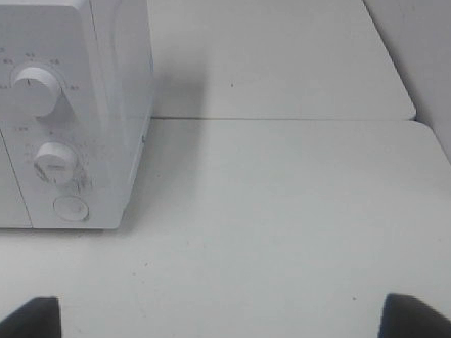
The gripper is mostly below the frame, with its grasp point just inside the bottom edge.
The microwave @ 23,73 — how much sideways and how much up or down to line up? 6.0 inches left / 0.8 inches up.
Looking down the gripper's axis, how far ahead of the tips is the microwave @ 23,73? Around 12.9 inches.
What's the straight-line gap from fingertip to the round button @ 71,208? Around 16.9 inches.
